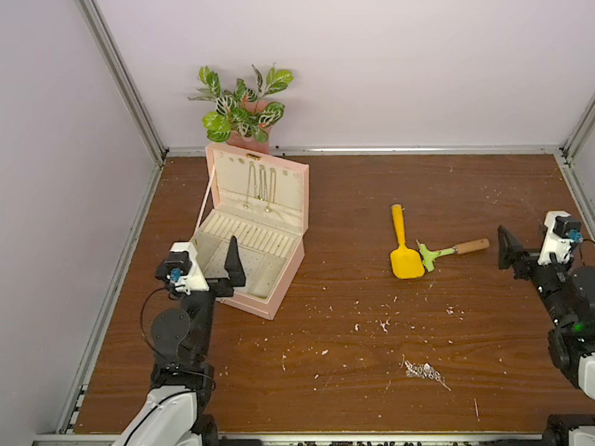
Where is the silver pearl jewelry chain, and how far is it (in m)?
(425, 369), 0.852 m
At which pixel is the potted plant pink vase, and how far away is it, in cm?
(241, 116), 90.6 cm
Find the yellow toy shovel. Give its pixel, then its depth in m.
(406, 262), 0.998 m
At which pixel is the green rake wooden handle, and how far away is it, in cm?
(429, 256), 101.5 cm
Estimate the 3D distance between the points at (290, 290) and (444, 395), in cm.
38.1
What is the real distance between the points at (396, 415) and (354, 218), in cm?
46.0
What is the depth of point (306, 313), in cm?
93.9
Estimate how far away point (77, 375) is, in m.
0.906
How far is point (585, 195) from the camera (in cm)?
119.5
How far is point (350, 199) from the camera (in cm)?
113.0
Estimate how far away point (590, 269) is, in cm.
64.6
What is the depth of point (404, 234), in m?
1.049
